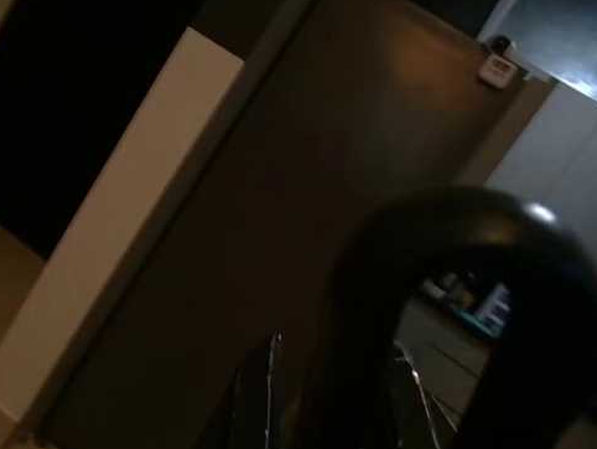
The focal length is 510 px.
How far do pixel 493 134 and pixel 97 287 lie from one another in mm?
884

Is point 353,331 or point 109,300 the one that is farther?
point 109,300

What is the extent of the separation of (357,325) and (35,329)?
1.170 meters

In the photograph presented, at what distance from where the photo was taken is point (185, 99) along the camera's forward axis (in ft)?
3.299

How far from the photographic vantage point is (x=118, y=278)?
1.057m

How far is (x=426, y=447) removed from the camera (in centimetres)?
7.7

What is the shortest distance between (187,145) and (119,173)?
15.3 cm

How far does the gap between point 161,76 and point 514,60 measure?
73.1 centimetres

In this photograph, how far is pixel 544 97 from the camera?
1.059 m

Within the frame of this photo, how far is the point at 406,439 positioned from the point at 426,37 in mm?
1121

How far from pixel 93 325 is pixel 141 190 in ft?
1.105

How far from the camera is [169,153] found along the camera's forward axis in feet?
3.295

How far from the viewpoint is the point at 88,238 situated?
102.2 cm

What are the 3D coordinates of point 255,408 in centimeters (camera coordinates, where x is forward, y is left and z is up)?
(8.1, 0.7, -3.0)

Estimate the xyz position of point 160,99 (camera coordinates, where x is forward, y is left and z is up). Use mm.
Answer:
(1010, 280, 251)

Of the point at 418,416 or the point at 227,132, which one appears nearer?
the point at 418,416

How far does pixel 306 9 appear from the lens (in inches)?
43.45

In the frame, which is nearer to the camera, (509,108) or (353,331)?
(353,331)

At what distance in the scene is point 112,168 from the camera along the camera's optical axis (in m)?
1.012

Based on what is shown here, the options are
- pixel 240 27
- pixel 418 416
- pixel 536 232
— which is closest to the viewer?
pixel 536 232

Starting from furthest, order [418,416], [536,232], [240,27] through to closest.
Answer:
1. [240,27]
2. [418,416]
3. [536,232]

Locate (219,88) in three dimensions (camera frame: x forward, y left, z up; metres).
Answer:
(1.002, 0.158, 0.269)

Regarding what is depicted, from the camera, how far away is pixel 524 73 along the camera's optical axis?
106.4 cm
